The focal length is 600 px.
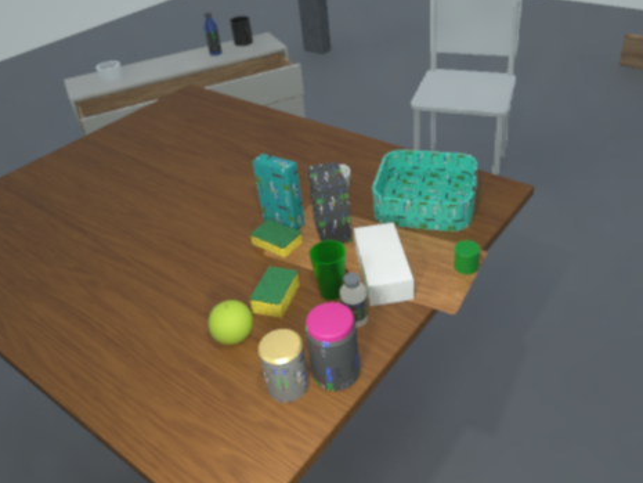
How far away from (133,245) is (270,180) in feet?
1.212

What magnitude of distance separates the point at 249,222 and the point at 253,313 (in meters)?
0.314

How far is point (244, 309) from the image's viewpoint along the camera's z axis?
3.785 feet

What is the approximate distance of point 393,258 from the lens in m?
1.239

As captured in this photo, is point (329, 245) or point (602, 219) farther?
point (602, 219)

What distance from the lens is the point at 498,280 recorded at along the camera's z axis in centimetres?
241.6

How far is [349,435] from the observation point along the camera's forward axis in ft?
6.393

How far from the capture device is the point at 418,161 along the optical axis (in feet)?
5.028

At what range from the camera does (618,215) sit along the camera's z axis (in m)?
2.657

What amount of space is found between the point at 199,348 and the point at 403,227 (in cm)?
53.4

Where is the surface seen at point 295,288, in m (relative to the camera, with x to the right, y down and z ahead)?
(-0.054, 0.097, 1.265)

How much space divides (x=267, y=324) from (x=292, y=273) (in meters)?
0.119

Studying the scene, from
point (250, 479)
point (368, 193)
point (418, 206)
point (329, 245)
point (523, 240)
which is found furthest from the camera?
point (523, 240)

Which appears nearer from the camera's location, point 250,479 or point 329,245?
point 250,479

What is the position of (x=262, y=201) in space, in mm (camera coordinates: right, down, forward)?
(-140, -95, 1429)

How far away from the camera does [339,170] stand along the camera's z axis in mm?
1318

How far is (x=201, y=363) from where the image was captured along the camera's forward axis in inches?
45.26
